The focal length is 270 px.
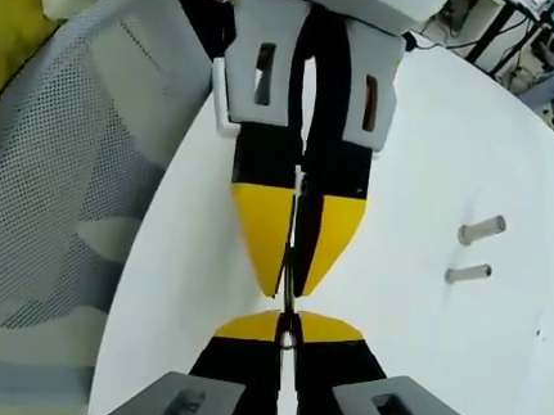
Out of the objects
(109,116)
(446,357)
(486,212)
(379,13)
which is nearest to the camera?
(379,13)

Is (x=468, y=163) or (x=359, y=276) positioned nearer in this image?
(x=359, y=276)

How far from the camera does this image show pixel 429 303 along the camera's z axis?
251 mm

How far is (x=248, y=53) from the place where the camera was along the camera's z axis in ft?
0.275

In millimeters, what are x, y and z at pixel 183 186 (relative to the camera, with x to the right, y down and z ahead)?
(-94, -20, 261)

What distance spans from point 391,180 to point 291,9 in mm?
246

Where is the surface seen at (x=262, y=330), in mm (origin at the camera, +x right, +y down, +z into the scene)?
(-5, 45, 92)

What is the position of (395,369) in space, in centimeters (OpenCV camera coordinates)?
(12.1, 17.0, 22.7)

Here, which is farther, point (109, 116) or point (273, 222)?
point (109, 116)

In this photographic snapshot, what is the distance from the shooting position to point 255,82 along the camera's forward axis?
87 millimetres

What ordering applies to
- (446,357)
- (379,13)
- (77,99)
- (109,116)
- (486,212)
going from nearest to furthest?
(379,13)
(77,99)
(109,116)
(446,357)
(486,212)

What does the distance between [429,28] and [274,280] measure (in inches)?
85.86

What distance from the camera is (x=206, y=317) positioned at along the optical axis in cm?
22.8

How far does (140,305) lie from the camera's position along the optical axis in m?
0.225

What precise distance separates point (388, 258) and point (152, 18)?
13.46 inches

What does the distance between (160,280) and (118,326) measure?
0.068m

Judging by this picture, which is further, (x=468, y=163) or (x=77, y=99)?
(x=468, y=163)

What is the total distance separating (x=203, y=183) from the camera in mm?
264

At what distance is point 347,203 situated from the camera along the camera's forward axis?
107mm

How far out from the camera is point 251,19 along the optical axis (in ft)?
0.259

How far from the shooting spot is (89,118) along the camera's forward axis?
0.189 m

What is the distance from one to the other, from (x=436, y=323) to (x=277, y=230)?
258 millimetres

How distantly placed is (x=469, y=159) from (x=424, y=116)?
9.2cm
